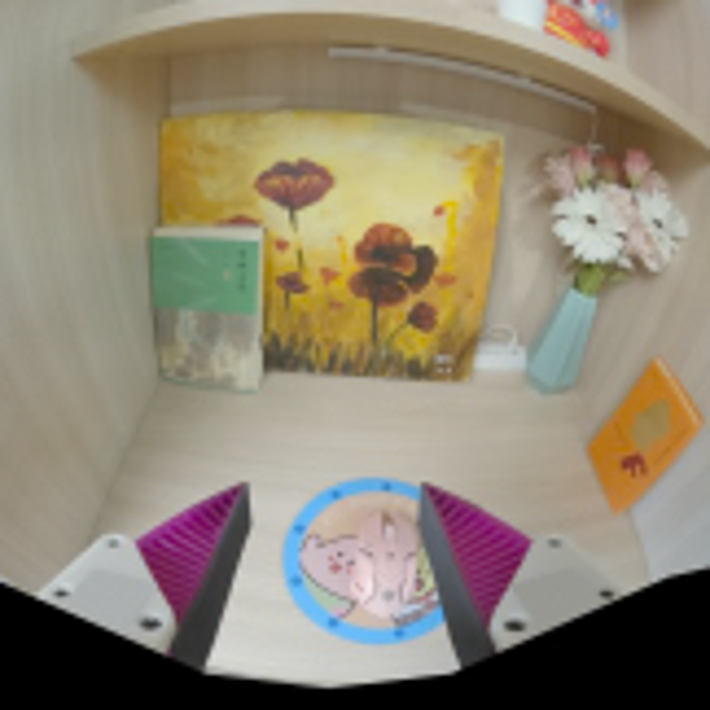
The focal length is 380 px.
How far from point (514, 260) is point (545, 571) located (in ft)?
2.005

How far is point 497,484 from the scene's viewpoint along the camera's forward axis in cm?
48.1

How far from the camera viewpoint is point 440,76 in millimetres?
430

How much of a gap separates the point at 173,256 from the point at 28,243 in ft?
0.833

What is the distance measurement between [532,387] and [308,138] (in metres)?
0.548

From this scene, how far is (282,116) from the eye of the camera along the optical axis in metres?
0.436

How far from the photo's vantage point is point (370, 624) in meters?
0.327

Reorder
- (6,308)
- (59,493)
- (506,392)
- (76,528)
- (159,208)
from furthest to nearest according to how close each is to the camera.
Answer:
(506,392) > (159,208) > (76,528) > (59,493) > (6,308)

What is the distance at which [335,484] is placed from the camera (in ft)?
1.532

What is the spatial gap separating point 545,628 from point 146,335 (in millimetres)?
579

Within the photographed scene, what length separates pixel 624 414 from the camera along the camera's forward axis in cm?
45.3

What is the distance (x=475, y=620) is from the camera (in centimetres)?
7.2

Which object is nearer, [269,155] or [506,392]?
[269,155]

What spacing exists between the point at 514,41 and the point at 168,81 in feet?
1.574

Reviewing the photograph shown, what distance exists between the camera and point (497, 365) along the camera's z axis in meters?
0.667

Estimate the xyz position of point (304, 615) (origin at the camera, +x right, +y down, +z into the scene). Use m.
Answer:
(-0.047, 0.274, 0.330)

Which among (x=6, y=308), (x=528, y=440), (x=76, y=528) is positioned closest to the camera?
(x=6, y=308)

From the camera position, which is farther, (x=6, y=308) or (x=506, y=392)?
(x=506, y=392)

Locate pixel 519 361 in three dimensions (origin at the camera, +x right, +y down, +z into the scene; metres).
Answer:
(0.307, 0.014, 0.669)

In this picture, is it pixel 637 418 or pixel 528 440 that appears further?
pixel 528 440

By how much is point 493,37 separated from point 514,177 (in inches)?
12.46

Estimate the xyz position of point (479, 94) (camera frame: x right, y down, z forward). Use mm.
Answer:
(190, -376, 442)

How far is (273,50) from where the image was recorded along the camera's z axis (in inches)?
15.87
